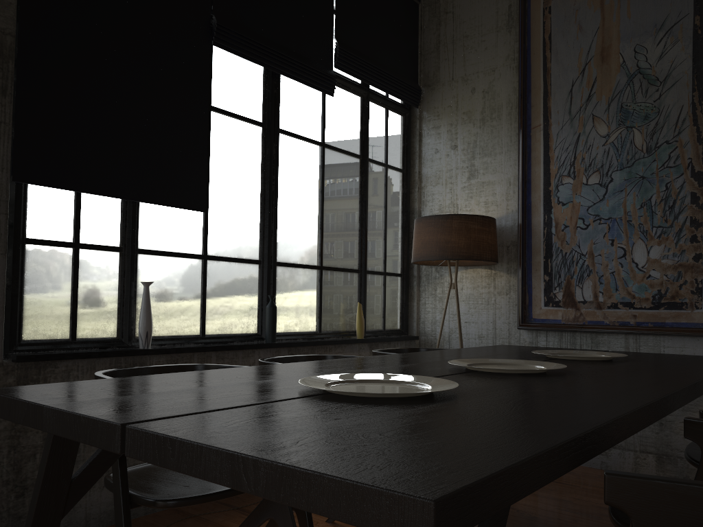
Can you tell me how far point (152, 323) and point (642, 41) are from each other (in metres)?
4.26

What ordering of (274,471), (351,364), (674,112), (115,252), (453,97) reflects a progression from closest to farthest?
1. (274,471)
2. (351,364)
3. (115,252)
4. (674,112)
5. (453,97)

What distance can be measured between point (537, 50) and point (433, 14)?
128 centimetres

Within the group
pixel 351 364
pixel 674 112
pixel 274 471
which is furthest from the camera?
pixel 674 112

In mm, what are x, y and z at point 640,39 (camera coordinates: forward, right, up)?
(4802, 2278, 1924)

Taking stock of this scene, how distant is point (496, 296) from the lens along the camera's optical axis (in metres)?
5.54

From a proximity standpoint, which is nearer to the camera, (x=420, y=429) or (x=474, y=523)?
(x=474, y=523)

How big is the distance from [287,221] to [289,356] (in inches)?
63.3

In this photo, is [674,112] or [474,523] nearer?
[474,523]

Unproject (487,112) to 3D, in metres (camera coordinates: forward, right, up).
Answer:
(5.68, 1.27, 1.60)

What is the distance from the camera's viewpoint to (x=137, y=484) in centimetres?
231

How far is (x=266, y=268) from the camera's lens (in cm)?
456

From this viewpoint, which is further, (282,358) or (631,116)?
(631,116)

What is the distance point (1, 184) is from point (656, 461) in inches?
188

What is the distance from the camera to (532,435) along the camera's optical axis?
4.31 ft

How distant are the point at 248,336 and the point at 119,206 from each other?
1.32 metres

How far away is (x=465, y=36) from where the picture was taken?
5853mm

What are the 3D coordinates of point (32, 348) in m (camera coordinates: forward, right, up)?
(3.23, -1.69, -0.35)

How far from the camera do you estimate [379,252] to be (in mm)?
5732

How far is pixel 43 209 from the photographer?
3.31 meters

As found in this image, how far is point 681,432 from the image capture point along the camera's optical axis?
180 inches

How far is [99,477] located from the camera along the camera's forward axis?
204 centimetres

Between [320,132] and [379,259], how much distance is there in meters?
1.32
